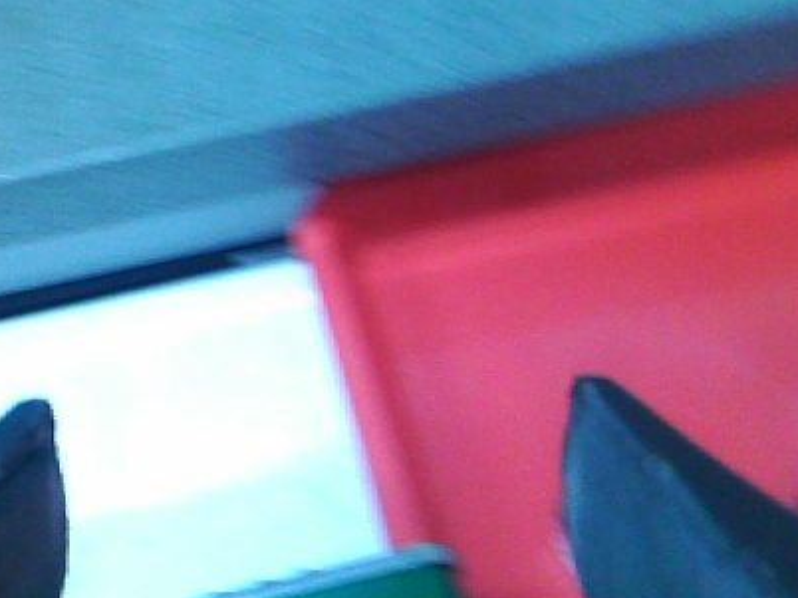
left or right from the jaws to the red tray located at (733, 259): Right
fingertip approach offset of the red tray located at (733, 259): 0.29 m
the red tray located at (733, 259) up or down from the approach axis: Down
